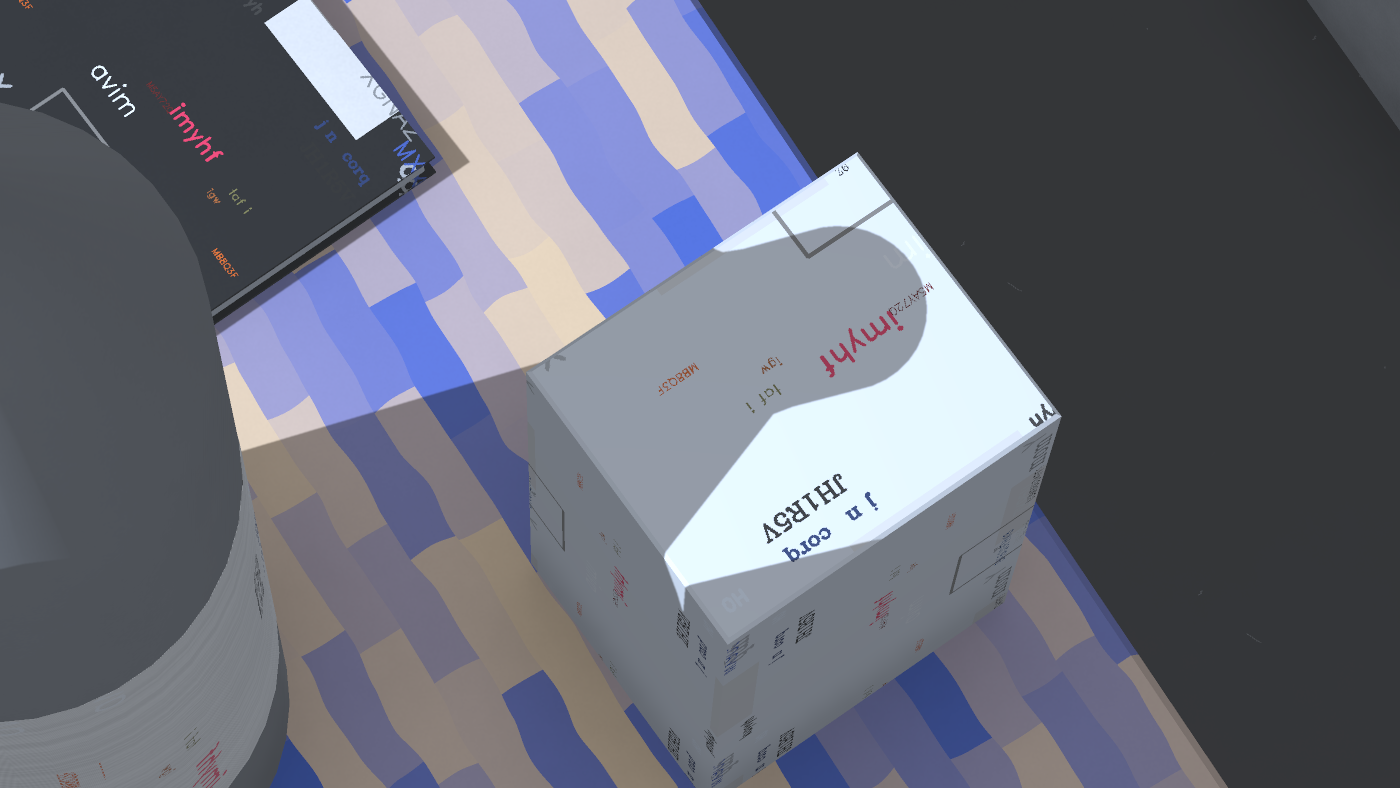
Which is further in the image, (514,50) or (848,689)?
(514,50)

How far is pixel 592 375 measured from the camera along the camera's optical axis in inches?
35.87

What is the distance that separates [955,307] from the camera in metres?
0.917

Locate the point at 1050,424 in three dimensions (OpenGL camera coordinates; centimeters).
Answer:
(6.6, -0.6, -91.2)

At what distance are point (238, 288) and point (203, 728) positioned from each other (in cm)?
14.5

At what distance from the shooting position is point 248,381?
104.4 cm

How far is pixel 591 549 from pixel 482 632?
74 mm

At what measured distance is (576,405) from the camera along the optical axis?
0.909m

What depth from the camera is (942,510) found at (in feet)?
3.003

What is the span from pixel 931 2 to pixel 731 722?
0.815 m

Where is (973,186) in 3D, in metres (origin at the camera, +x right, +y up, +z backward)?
(0.097, 0.074, -1.720)

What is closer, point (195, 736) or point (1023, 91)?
point (195, 736)

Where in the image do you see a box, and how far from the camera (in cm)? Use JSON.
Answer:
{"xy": [783, 475], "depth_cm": 90.6}

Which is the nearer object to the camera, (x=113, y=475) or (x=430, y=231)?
(x=113, y=475)

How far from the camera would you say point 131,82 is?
41.53 inches

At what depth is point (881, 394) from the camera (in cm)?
91.1

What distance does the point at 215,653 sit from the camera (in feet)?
2.940

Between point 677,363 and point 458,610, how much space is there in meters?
0.136
